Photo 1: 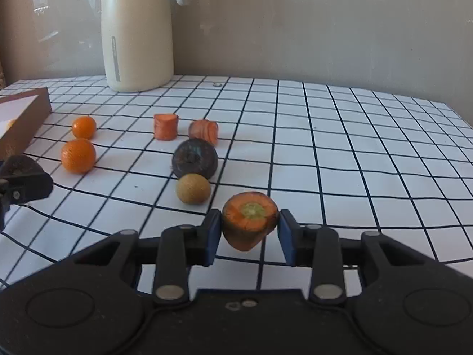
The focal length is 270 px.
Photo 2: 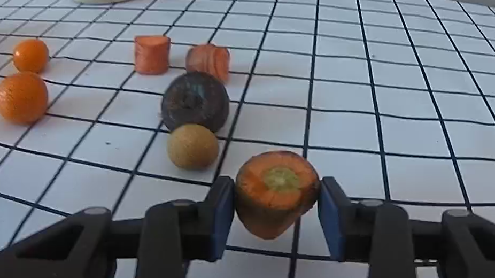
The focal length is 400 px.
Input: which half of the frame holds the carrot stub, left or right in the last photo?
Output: Left.
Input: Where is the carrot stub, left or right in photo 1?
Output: Left.
